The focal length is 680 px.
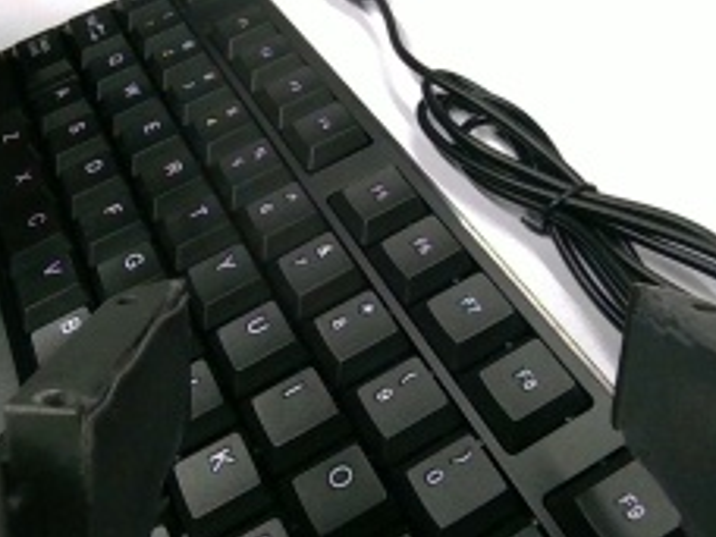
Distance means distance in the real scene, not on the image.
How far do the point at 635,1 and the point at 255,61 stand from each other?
127mm

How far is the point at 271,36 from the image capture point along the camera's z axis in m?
0.21

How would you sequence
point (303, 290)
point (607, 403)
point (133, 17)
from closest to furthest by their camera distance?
1. point (607, 403)
2. point (303, 290)
3. point (133, 17)

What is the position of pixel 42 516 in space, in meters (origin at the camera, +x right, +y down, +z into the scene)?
(-0.031, 0.024, 0.065)

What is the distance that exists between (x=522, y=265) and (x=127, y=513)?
0.12 meters

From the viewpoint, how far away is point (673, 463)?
0.08m

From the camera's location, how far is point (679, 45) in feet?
0.69

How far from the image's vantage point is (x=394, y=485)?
12.6cm

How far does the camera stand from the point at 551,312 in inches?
6.42

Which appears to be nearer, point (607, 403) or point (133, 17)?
point (607, 403)

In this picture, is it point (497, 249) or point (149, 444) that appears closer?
point (149, 444)

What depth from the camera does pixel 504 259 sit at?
0.572 feet

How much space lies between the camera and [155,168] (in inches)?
7.08

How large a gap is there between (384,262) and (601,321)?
5.3 centimetres

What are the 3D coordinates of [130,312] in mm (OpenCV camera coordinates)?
(-29, 6, 85)

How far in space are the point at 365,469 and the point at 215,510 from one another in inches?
1.14

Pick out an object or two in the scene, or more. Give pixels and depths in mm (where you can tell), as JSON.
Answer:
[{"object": "cable", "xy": [551, 193]}, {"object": "keys", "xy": [259, 331], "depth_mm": 145}]

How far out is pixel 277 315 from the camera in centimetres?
14.7
